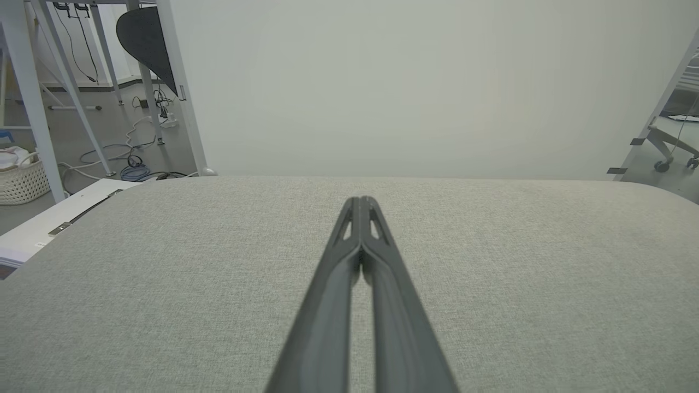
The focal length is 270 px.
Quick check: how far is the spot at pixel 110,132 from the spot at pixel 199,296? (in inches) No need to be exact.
About 75 in, straight-line.
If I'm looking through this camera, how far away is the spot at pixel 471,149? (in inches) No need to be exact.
Depth: 27 in.
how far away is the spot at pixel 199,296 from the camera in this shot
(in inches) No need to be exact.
Estimated at 10 in.
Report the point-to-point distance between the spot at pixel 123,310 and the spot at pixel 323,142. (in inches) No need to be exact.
It's about 20 in.
